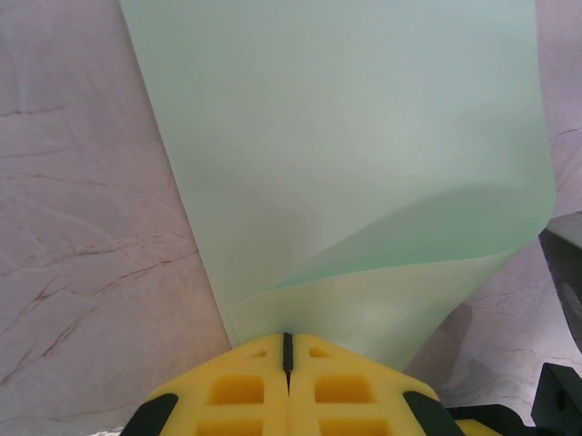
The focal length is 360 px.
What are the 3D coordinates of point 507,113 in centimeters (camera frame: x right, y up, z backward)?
(6.4, 3.0, -10.2)

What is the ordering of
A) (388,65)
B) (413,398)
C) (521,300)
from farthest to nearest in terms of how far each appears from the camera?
(521,300), (388,65), (413,398)

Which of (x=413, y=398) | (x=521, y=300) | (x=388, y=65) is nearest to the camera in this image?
(x=413, y=398)

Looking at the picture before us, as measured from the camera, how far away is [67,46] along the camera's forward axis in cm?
5.6

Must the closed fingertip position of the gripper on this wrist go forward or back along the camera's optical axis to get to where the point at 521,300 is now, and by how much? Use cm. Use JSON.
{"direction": "forward", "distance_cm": 4.3}

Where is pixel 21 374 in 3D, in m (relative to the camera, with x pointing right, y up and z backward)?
(-0.051, -0.030, -0.068)

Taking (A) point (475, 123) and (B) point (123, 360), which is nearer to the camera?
(B) point (123, 360)

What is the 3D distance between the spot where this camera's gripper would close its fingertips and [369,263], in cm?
3.2

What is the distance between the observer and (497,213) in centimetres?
11.4

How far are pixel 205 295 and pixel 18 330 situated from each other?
0.115 feet

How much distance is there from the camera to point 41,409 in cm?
7.2

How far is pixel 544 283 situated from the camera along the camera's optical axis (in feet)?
0.458

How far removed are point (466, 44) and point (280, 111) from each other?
52mm

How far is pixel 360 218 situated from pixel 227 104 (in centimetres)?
4.4

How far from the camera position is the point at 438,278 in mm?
112

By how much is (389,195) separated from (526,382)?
13.4 centimetres

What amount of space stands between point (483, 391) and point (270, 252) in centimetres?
12.4

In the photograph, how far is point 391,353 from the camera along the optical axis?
0.113 meters

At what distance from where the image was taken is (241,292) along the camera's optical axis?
0.272 ft

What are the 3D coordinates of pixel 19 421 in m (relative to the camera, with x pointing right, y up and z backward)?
(-0.053, -0.041, -0.071)

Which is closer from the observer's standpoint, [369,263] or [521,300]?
[369,263]

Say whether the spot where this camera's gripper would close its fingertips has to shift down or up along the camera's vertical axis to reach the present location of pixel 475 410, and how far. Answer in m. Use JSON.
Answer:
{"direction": "down", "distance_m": 0.026}

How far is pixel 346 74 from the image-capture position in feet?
0.252

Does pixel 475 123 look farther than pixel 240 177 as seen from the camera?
Yes

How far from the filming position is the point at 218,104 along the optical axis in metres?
0.068

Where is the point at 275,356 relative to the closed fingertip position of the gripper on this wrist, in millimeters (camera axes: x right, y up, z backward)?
(-3, 6, 16)
